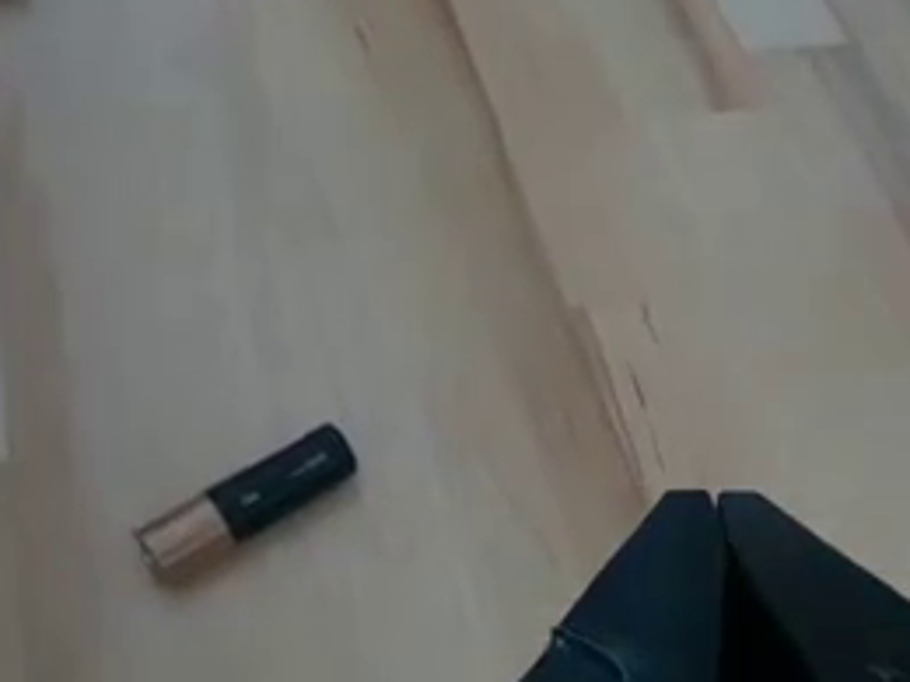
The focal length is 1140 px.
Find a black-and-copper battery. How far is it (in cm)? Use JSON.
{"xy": [260, 494], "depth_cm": 24.8}
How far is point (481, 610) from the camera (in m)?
0.255
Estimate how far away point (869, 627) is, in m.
0.074
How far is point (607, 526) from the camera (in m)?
0.273
